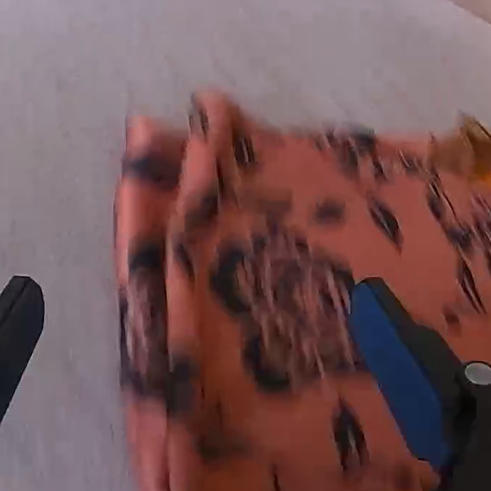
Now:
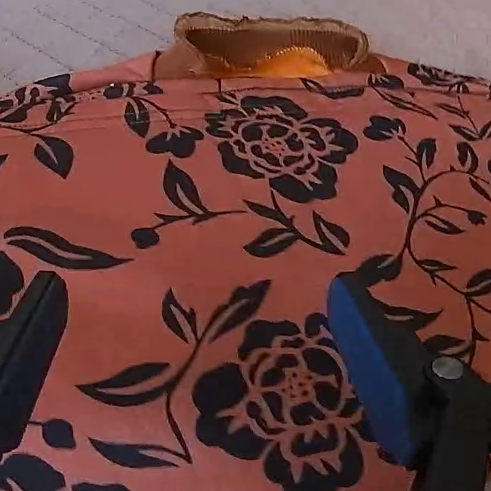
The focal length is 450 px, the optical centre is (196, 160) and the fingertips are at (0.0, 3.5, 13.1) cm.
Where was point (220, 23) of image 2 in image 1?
[485, 135]
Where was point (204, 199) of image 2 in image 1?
[480, 295]
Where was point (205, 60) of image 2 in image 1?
[472, 165]
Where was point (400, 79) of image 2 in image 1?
out of view
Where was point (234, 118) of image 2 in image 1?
out of view
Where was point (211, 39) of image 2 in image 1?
[479, 147]
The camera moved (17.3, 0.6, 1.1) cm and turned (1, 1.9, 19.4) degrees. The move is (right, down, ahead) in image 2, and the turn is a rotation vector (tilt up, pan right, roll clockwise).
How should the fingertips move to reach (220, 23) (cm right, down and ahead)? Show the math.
Match in image 1: (485, 135)
Lens distortion: too large to triangulate
Estimated depth: about 27.8 cm
Right of the camera: about 1.6 cm
Down from the camera: about -8.8 cm
Offset = (right, down, depth) - fingertips = (1.6, -8.8, 27.8) - (0.0, 3.5, 13.1) = (1.6, -12.3, 14.7) cm
Would the fingertips close on that exact spot? no
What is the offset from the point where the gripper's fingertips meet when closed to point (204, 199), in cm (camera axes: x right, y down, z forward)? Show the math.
Match in image 1: (480, 295)
Lens distortion: too large to triangulate
Estimated depth: about 21.0 cm
Right of the camera = (x - centre x) * depth / focal length = (204 - 196) * 21.0 / 450 = 0.4 cm
Down from the camera = (y - centre y) * depth / focal length = (199 - 160) * 21.0 / 450 = 1.8 cm
Offset = (right, down, depth) - fingertips = (0.4, 1.8, 21.0) - (0.0, 3.5, 13.1) = (0.4, -1.7, 7.9) cm
Would the fingertips close on that exact spot? no
